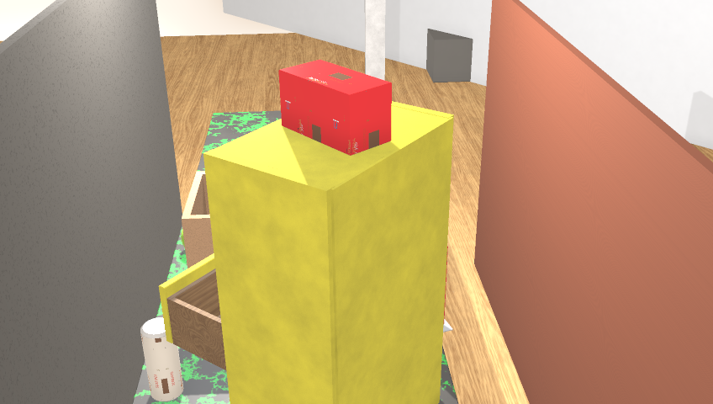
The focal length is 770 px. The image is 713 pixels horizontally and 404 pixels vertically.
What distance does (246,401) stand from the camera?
1072 mm

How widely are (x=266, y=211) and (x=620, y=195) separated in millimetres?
814

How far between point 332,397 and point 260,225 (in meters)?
0.235

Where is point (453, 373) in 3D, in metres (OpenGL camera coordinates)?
(0.284, -0.500, -2.258)

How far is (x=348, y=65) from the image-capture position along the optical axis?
5029 mm

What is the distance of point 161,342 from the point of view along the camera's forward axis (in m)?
1.199

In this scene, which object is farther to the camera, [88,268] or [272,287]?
[88,268]

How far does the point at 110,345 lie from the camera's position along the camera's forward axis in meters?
1.653

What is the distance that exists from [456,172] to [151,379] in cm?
244.3

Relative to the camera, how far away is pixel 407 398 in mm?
1138

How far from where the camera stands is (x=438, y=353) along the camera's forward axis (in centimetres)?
119.3

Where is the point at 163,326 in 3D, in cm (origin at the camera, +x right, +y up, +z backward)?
(-30.2, -19.6, -121.1)

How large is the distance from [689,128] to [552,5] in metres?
0.959

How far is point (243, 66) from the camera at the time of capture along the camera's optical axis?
5.034 metres

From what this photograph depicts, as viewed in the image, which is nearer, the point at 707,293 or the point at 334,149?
the point at 334,149

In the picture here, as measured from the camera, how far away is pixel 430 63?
15.534ft
